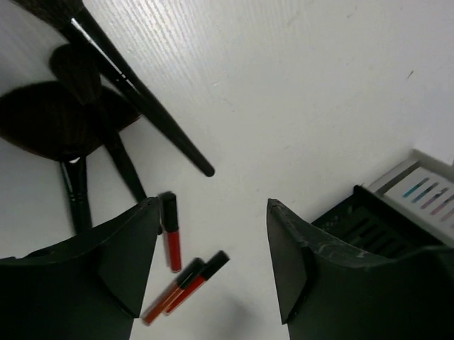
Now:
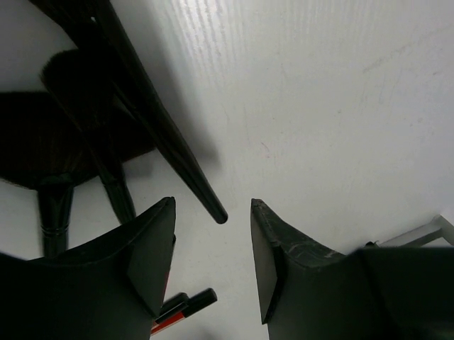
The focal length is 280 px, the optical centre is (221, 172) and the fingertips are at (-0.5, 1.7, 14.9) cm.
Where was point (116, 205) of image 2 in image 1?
[122, 170]
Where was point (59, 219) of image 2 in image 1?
[82, 185]
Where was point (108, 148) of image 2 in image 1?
[105, 118]
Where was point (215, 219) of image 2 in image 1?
[204, 172]
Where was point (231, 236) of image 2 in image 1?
[225, 192]
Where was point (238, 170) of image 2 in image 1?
[213, 126]
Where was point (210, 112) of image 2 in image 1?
[176, 79]
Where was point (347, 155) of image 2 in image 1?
[302, 100]
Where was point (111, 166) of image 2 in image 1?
[111, 136]
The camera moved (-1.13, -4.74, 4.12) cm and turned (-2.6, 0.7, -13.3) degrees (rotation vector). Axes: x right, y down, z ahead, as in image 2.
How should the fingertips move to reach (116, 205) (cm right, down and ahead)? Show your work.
In image 1: (122, 170)
Lens distortion: small
Corrected for the turn = (122, 170) rotated by (2.6, -0.7, 13.3) degrees = (122, 134)
Disparity in y = 134 − 205 = -71 px
Pixels from centre = 134 − 172 = -38 px
Depth = (focal length × move down − pixels from centre × move ahead) ÷ disparity = (280 × (-4.74) − (-38) × 4.12) ÷ (-71) = (-1327.2 − (-156.56)) ÷ (-71) = -1170.64 ÷ (-71) = 16.5 cm
Right of the camera = (x − centre x) × depth ÷ focal length = (116 − 221) × 16.5 ÷ 280 = -6.2 cm
Down from the camera = (y − centre y) × depth ÷ focal length = (205 − 172) × 16.5 ÷ 280 = 1.9 cm
Offset = (right, down, depth) − fingertips = (-6.2, 1.9, 16.5) − (-0.5, 1.7, 14.9) = (-5.7, 0.2, 1.6) cm
Is that point where the fingertips would close? no
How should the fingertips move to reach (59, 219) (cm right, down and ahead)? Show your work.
In image 1: (82, 185)
Lens distortion: small
Corrected for the turn = (82, 185) rotated by (2.6, -0.7, 13.3) degrees = (80, 139)
Disparity in y = 139 − 219 = -80 px
Pixels from centre = 139 − 172 = -33 px
Depth = (focal length × move down − pixels from centre × move ahead) ÷ disparity = (280 × (-4.74) − (-33) × 4.12) ÷ (-80) = (-1327.2 − (-135.96)) ÷ (-80) = -1191.24 ÷ (-80) = 14.9 cm
Right of the camera = (x − centre x) × depth ÷ focal length = (59 − 221) × 14.9 ÷ 280 = -8.6 cm
Down from the camera = (y − centre y) × depth ÷ focal length = (219 − 172) × 14.9 ÷ 280 = 2.5 cm
Offset = (right, down, depth) − fingertips = (-8.6, 2.5, 14.9) − (-0.5, 1.7, 14.9) = (-8.1, 0.8, 0.0) cm
Is that point where the fingertips would close? no
